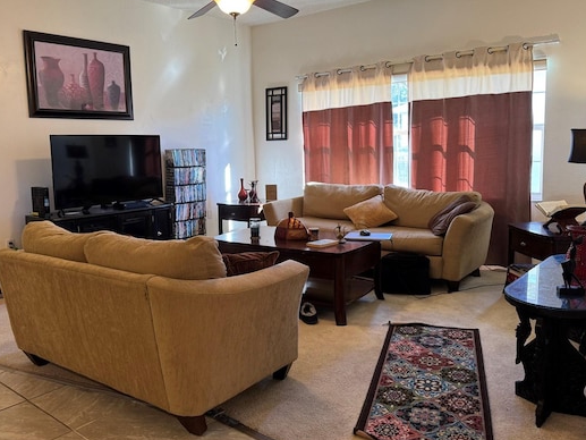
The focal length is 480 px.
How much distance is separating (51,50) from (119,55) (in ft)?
2.33

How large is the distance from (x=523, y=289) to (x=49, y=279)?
2397 mm

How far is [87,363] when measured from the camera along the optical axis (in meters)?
2.53

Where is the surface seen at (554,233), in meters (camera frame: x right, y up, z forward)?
(2.08, -0.10, 3.82)

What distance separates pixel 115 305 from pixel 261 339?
0.71 meters

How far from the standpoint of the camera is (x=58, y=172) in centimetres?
440

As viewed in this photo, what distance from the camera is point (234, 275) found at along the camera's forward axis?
2467mm

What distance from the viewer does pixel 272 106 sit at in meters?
6.46

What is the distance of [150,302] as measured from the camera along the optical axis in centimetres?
207

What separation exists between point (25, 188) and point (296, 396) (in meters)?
3.48

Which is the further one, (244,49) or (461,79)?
(244,49)

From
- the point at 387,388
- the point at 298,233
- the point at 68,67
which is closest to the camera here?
the point at 387,388

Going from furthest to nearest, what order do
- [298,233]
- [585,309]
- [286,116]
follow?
[286,116] > [298,233] > [585,309]

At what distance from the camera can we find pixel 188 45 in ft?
19.0

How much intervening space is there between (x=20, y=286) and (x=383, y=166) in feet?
12.8

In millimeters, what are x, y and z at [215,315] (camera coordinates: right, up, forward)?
(-335, -415, 2115)

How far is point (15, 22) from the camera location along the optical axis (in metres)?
4.36

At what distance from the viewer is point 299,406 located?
7.99ft

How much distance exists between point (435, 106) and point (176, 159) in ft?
9.59

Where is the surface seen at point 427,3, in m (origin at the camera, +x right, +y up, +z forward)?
(1.44, 2.31, 5.04)

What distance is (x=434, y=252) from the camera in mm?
4183

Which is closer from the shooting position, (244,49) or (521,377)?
(521,377)

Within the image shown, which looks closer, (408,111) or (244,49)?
(408,111)
